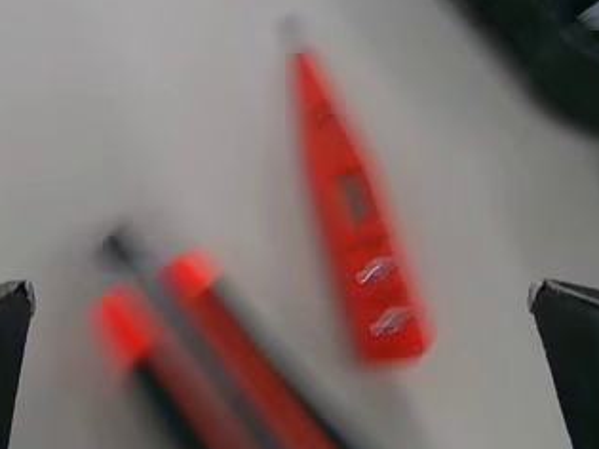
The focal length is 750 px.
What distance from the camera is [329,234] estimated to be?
190mm

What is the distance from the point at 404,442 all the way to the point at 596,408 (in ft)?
0.271

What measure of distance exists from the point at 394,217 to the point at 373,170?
0.63 inches

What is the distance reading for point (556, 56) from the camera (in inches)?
8.71

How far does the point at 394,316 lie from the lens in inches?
6.86

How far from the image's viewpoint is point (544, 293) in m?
0.105

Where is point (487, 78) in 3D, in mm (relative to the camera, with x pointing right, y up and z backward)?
(57, 44, -238)

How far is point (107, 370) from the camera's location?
164mm

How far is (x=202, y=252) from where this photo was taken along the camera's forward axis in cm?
18.6

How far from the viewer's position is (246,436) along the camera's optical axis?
150 mm

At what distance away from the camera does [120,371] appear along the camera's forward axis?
6.46 inches

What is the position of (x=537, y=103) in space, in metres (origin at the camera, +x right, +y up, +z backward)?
(0.070, 0.035, -0.233)

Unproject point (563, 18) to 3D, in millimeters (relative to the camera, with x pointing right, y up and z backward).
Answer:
(74, 58, -225)

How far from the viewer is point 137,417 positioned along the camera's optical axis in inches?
6.23

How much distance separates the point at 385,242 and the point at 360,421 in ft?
0.142
